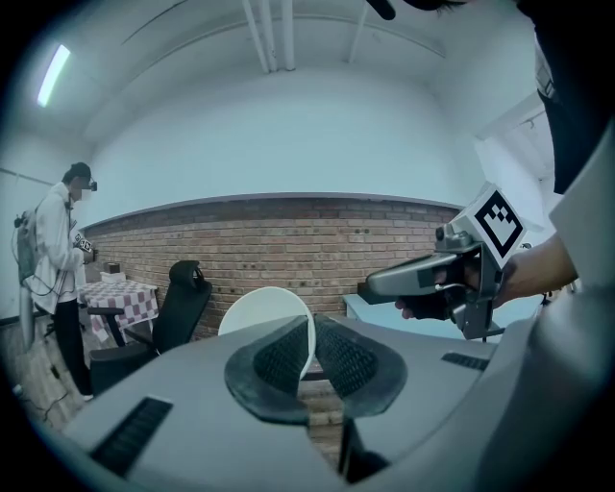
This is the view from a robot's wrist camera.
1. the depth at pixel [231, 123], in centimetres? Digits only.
84.1
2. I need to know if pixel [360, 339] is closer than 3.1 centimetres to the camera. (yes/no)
no
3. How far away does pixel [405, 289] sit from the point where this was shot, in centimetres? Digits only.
13.5
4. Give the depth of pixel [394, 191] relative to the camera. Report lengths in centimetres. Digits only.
86.4
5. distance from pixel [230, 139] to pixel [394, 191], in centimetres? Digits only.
121.1
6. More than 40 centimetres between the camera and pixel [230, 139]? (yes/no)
yes
